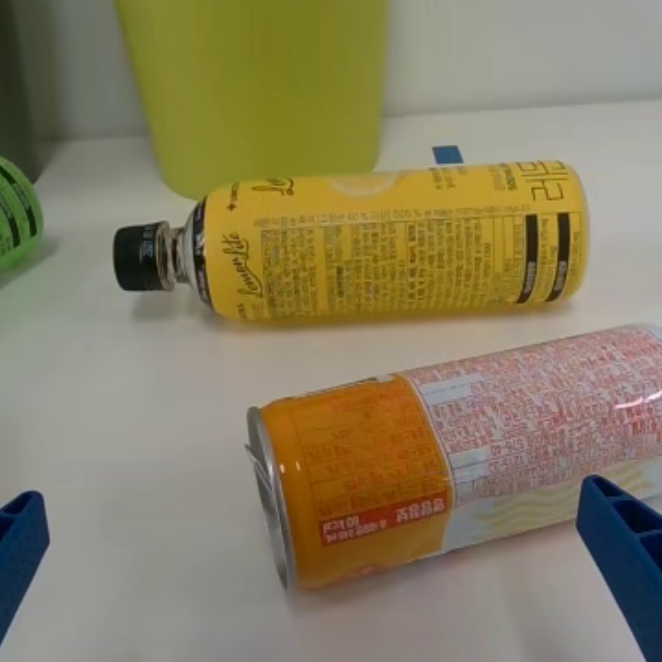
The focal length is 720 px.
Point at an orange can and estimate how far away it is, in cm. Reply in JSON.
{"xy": [399, 467], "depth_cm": 18.8}
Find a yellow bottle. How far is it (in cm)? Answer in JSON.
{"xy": [490, 234], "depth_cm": 30.0}
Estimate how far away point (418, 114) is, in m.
0.613
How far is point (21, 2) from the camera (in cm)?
55.5
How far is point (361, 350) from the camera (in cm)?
31.7
